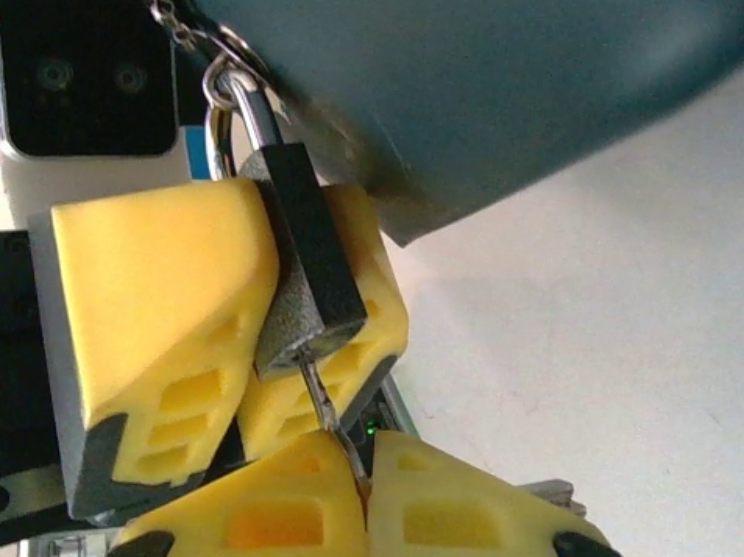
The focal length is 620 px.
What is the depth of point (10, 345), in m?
0.134
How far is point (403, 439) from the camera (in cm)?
8.7
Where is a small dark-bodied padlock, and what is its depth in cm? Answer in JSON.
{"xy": [318, 312], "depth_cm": 8.0}
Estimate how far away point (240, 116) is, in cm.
10.0
